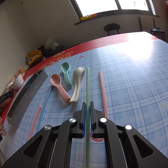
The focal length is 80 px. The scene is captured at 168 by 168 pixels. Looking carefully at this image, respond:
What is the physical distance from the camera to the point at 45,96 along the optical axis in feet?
0.787

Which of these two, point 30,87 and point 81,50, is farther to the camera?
point 81,50

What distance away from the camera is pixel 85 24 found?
3.166 feet

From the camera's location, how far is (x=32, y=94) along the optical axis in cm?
26.6

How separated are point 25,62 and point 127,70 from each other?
1.243m

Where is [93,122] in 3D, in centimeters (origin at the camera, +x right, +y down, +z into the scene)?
(1.0, 4.0, 7.7)

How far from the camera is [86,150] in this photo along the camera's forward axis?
0.090 meters

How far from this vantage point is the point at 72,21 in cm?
94.1

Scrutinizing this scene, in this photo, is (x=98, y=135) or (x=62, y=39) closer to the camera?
(x=98, y=135)

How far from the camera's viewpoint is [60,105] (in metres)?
0.186

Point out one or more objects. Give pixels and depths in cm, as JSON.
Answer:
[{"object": "pink chopstick", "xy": [102, 90], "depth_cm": 16.6}, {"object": "blue checked mat", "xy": [140, 90], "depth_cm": 13.1}]

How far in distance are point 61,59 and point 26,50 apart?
3.225 feet

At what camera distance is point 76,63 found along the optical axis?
31.9cm

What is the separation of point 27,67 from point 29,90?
2.518 feet

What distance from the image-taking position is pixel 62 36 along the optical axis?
1.104 m

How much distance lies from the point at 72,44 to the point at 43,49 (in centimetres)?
47.6

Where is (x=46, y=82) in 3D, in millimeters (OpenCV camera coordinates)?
(-155, -5, 306)

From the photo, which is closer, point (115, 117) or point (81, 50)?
point (115, 117)
